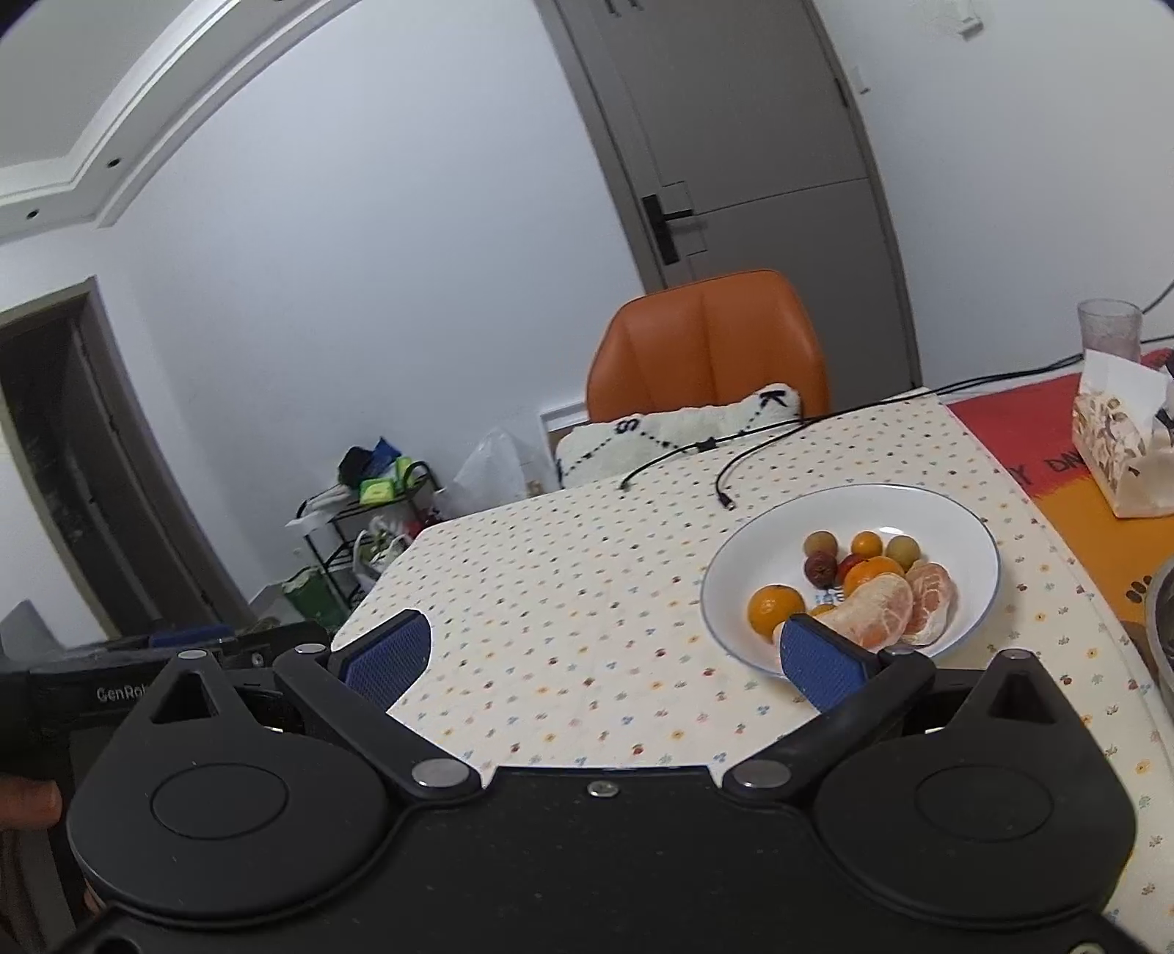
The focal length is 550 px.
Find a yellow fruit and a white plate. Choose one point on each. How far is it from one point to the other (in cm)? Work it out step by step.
Yellow fruit: at (772, 604), depth: about 33.1 cm
White plate: at (764, 555), depth: about 40.5 cm
Gap across the image: about 2.7 cm
Depth gap = 40.5 - 33.1 = 7.4 cm
Distance = sqrt(gap across the image^2 + depth gap^2) = sqrt(2.7^2 + 7.4^2) = 7.9 cm
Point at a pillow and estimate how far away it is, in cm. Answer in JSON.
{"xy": [596, 452], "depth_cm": 99.6}
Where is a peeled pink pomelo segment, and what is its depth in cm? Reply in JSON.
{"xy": [874, 617], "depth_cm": 28.5}
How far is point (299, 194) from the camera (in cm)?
165.3
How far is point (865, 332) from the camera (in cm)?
166.5
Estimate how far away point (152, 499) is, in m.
2.130
